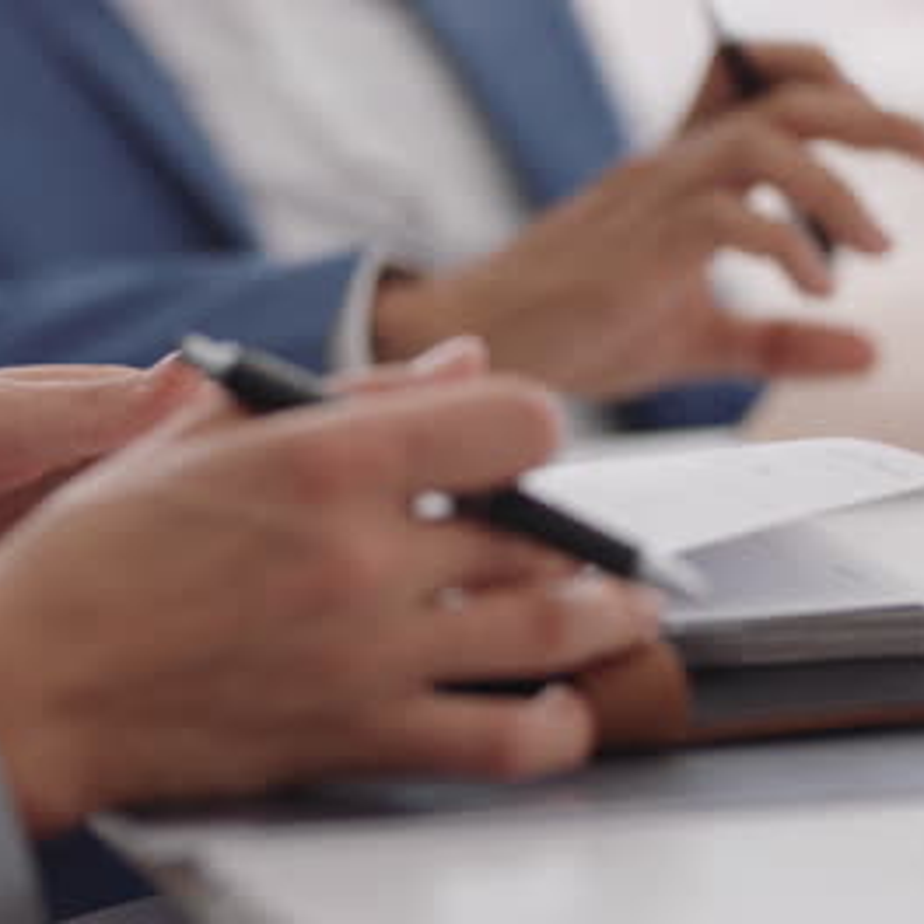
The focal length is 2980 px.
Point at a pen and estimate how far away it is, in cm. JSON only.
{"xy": [488, 505], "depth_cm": 65.1}
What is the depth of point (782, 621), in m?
0.701
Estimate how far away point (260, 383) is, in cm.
65.3
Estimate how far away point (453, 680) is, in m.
0.657
